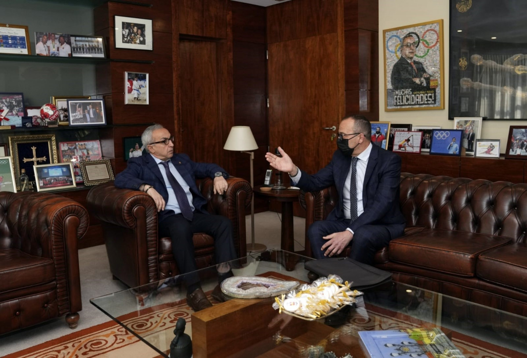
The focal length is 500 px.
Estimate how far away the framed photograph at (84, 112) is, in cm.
485.9
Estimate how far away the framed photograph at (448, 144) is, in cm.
455.5
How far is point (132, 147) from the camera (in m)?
5.117
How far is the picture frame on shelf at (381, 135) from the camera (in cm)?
517.6
